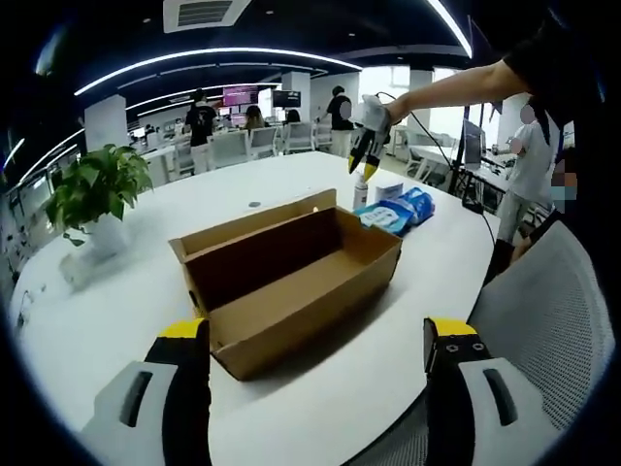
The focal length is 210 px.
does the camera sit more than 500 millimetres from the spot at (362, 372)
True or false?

false

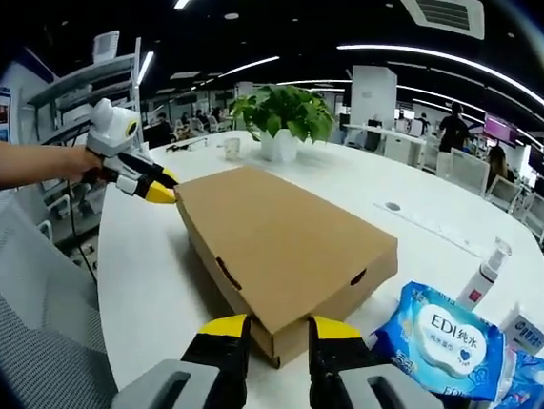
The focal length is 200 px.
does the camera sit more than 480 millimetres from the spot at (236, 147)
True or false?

true

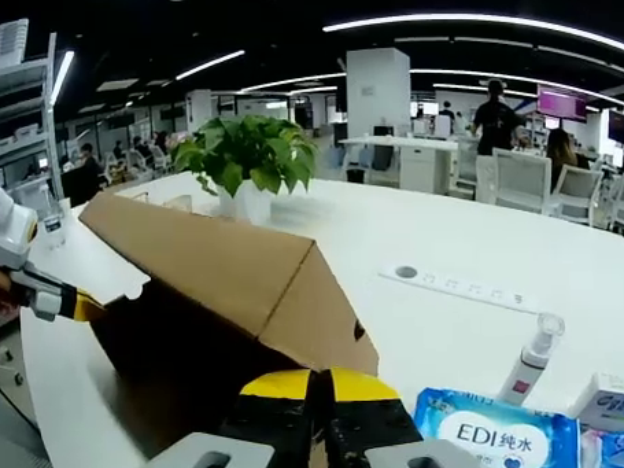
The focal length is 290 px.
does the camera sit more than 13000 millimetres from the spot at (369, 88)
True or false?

false

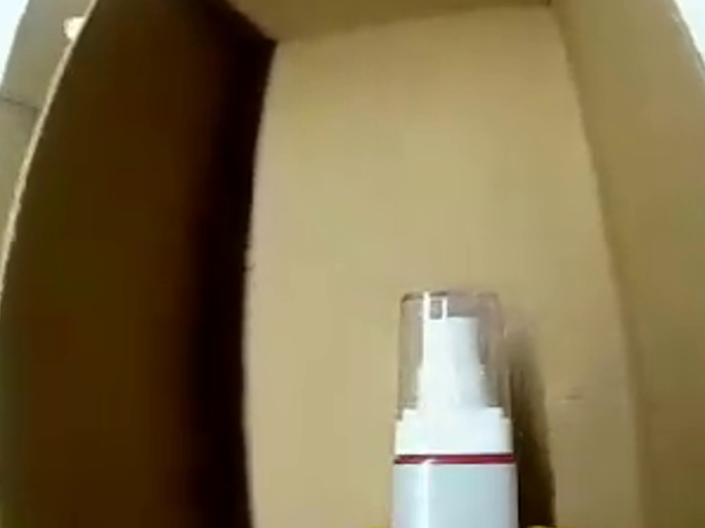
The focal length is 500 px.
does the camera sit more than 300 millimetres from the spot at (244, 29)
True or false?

false

